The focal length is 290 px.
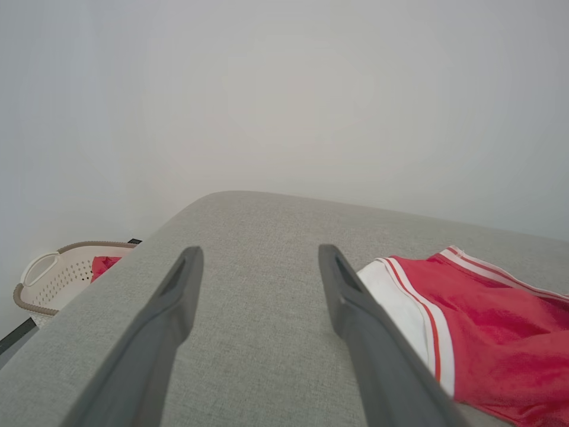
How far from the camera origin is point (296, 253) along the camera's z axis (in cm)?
36.8

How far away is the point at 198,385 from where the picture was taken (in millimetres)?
225

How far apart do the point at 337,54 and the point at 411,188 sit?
1.080ft

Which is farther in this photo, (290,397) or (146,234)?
(146,234)

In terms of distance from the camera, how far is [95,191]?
76.7cm

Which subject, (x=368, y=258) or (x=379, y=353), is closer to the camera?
(x=379, y=353)

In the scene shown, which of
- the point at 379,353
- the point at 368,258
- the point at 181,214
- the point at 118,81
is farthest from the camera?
the point at 118,81

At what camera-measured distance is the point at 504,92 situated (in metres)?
0.551

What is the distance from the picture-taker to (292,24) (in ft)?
1.843

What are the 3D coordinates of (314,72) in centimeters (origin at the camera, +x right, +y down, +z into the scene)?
(6.1, -29.1, 59.6)

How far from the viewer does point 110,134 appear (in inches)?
30.51

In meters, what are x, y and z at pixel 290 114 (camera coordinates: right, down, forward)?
(0.012, -0.220, 0.647)

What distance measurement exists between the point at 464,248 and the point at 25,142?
81.1 cm

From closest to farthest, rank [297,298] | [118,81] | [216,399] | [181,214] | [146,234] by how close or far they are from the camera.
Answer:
1. [216,399]
2. [297,298]
3. [181,214]
4. [118,81]
5. [146,234]

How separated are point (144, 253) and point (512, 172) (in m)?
0.707

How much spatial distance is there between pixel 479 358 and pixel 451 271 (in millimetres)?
106

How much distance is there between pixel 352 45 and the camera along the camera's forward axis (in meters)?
0.560

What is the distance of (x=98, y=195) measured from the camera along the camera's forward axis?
783mm

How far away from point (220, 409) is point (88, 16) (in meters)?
0.845

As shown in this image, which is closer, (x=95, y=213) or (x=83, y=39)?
(x=83, y=39)

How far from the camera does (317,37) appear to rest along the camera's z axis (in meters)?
0.565

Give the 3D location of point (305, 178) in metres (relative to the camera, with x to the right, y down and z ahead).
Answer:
(0.050, -0.085, 0.711)

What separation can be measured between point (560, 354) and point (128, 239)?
1037 millimetres
